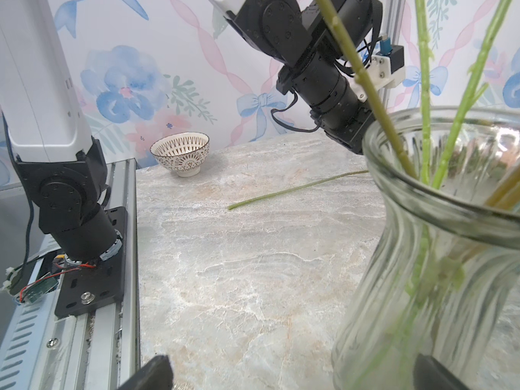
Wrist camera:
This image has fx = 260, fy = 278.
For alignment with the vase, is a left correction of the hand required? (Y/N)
N
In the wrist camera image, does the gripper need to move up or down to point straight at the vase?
Up
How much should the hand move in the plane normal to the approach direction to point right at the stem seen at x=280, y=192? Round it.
Left 2 cm, then down 8 cm
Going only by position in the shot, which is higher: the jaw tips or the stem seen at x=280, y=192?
The stem seen at x=280, y=192
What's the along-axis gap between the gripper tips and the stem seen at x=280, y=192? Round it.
About 39 cm
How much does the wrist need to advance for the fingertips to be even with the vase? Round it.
About 2 cm
